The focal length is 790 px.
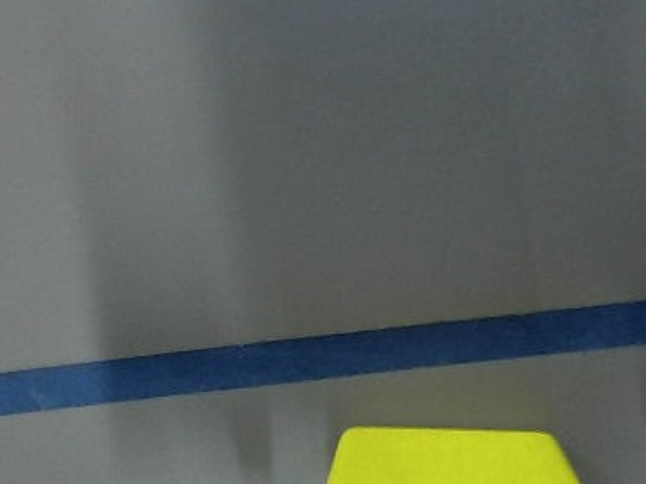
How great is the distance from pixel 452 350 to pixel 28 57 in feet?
0.370

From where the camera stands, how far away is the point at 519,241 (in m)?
0.172

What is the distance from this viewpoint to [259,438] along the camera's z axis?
0.181 metres

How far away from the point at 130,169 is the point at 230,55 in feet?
0.110

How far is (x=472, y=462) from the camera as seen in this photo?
0.153 metres

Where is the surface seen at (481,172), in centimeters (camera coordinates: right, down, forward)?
(3.5, -1.5, 17.3)

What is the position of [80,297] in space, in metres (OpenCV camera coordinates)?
(-0.054, 0.013, 0.183)

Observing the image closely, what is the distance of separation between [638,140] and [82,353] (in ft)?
0.435

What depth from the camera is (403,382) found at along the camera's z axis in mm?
177

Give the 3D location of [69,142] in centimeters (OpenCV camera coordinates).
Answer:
(-5.5, -2.2, 18.2)

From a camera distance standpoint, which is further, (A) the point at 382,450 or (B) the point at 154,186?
(B) the point at 154,186

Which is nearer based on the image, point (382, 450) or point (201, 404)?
point (382, 450)

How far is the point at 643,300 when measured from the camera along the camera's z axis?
0.558 ft

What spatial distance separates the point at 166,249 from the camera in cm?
18.1

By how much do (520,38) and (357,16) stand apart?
3.6cm

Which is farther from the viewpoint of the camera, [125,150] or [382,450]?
[125,150]

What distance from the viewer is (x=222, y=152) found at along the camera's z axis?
178 mm

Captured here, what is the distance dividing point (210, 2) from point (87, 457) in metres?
0.106

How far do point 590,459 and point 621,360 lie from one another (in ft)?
0.078

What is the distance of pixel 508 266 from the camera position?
17.3 cm

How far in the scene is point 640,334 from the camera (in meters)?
0.171
